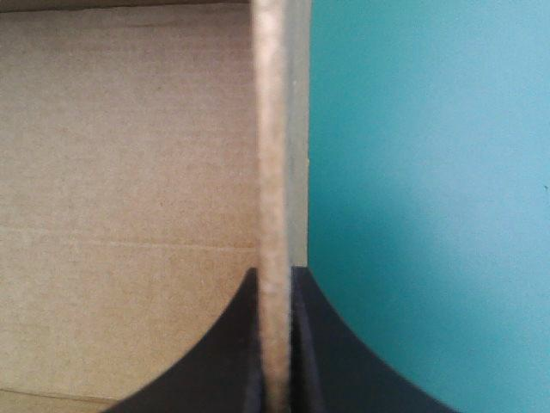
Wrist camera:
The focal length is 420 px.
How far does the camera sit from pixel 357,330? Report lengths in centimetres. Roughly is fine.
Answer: About 31 centimetres.
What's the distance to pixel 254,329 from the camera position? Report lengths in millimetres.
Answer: About 85 millimetres.
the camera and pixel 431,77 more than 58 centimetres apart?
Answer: No.
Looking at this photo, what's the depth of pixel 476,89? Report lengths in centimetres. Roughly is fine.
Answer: About 31 centimetres.
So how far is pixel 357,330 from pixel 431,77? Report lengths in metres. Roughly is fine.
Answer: About 0.20 metres.
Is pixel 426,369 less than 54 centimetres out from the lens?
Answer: Yes.
